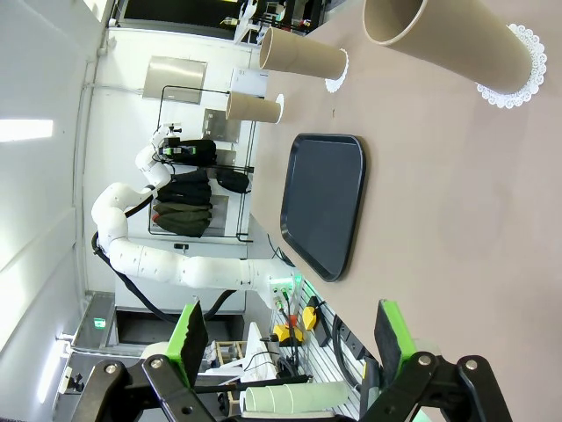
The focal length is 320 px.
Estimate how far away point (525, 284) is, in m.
0.225
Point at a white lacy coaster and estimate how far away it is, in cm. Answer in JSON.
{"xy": [502, 100], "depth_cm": 25.1}
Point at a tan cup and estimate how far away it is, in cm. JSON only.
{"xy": [285, 52], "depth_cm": 52.2}
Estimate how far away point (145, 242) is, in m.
4.238
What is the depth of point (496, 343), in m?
0.245
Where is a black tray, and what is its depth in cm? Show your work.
Pixel: (327, 163)
Endpoints: (311, 266), (331, 134)
Apparent size = sqrt((331 - 311)^2 + (266 - 134)^2) = 134 px
Real size: about 26.5 cm
Distance = focal length * real size / apparent size = 320 * 26.5 / 134 = 63.3 cm
